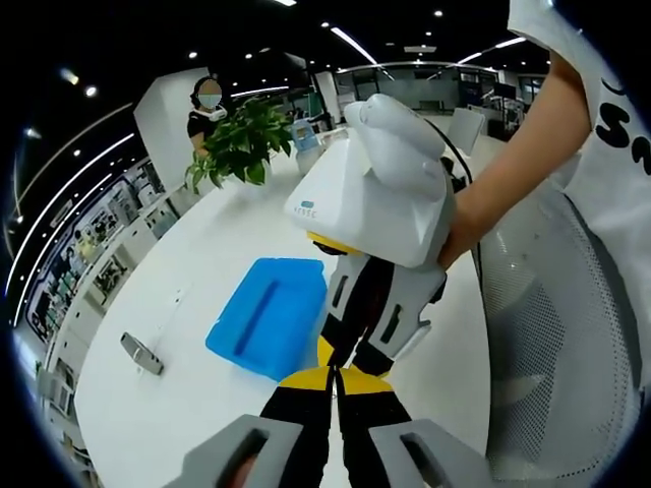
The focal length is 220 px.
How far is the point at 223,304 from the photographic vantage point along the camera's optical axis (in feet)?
1.14

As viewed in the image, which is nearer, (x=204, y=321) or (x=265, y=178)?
(x=204, y=321)

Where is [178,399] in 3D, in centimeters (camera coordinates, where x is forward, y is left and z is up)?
(21.7, 25.2, -21.8)

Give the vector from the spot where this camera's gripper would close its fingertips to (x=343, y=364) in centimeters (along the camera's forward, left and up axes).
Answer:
(4.8, -0.2, -2.7)

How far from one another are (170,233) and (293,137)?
66.8cm

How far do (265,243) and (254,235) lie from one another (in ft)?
0.21

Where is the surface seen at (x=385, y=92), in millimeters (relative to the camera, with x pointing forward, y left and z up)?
(3858, -1148, 4074)

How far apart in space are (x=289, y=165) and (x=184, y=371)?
2.908 ft

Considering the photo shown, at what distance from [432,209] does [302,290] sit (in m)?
0.27

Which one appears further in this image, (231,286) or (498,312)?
(231,286)

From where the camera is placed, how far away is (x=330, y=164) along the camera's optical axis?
8.5cm

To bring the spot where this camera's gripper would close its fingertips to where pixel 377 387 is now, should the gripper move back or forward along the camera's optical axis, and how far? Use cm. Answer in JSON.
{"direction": "back", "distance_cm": 3.3}

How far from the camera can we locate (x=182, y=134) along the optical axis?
1664 mm

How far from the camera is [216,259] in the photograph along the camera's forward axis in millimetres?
461

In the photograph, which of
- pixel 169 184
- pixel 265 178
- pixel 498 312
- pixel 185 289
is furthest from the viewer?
pixel 169 184

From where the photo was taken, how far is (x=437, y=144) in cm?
6.7

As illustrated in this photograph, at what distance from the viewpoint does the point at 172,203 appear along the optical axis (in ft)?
8.09

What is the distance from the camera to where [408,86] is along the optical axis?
3655mm

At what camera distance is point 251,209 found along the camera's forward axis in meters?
0.61

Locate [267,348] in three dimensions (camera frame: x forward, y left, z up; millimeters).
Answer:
(265, 95, -118)

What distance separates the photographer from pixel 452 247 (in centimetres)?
14.9

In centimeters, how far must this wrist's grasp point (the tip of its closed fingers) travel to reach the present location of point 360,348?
2.6

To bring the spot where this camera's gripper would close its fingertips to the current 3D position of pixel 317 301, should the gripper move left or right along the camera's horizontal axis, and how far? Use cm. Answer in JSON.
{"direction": "left", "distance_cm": 2.9}

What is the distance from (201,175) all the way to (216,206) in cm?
26.1

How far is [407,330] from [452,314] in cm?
16.3

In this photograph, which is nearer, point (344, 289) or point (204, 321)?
point (344, 289)

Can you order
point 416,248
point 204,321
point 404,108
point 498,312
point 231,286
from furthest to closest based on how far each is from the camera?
point 231,286 → point 204,321 → point 498,312 → point 416,248 → point 404,108
